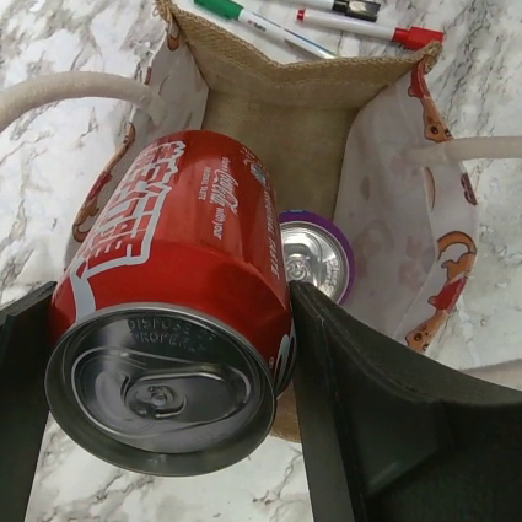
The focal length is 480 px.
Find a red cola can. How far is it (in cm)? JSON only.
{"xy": [171, 367], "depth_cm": 11.1}
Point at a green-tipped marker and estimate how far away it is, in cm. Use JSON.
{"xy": [211, 0], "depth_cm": 36.4}
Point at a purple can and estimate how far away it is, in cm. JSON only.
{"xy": [318, 252], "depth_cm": 25.5}
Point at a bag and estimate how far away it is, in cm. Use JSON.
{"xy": [356, 148], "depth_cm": 32.1}
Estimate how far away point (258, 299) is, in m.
0.115
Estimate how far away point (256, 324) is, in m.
0.112
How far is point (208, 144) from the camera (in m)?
0.173
